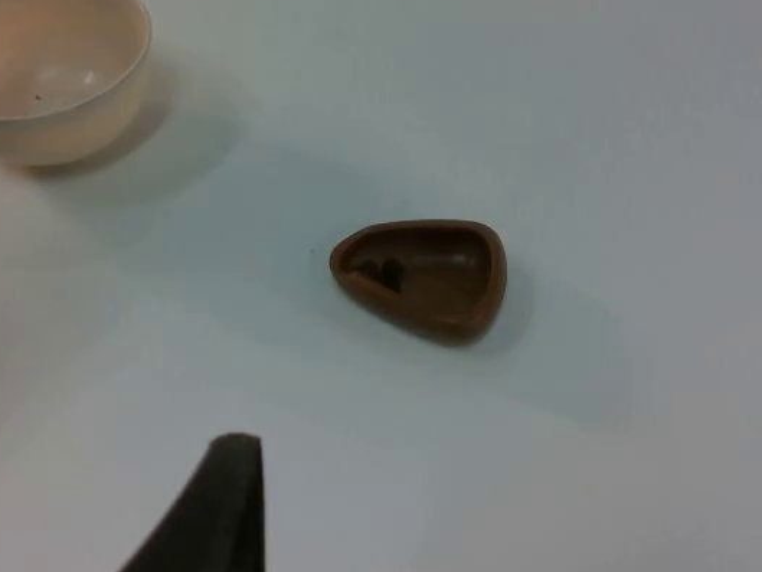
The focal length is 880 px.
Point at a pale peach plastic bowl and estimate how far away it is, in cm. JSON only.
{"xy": [33, 65], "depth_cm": 61.0}
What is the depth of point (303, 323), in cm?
47.5
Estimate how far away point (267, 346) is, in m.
0.467
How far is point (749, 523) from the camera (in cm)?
39.0
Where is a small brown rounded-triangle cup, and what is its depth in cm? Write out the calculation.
Position in the image: (431, 274)
Opposite edges: (339, 283), (504, 283)
Size in the image = 504 − 339 = 165 px
Actual size ≈ 8.6 cm
Depth = focal length × actual size ÷ size in the image = 880 × 8.6 ÷ 165 = 45.9 cm
